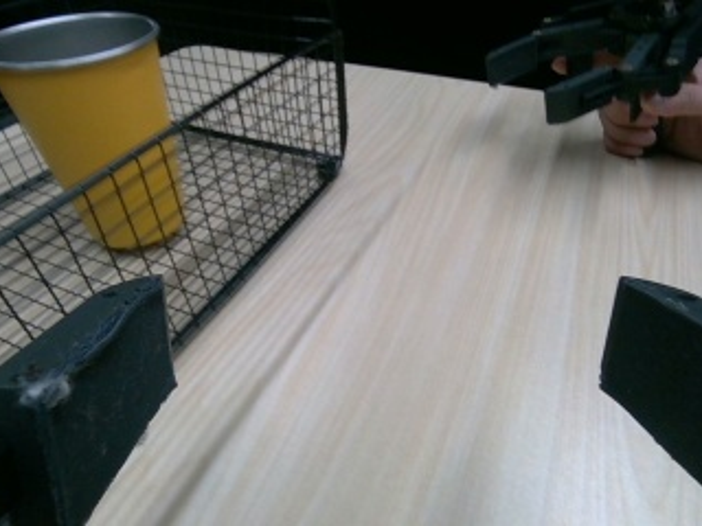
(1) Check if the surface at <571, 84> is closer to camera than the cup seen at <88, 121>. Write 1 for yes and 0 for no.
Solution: 0
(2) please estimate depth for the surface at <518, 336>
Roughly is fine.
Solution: Approx. 24 centimeters.
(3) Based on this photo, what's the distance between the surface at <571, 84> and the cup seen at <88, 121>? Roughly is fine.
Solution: Approx. 27 centimeters.
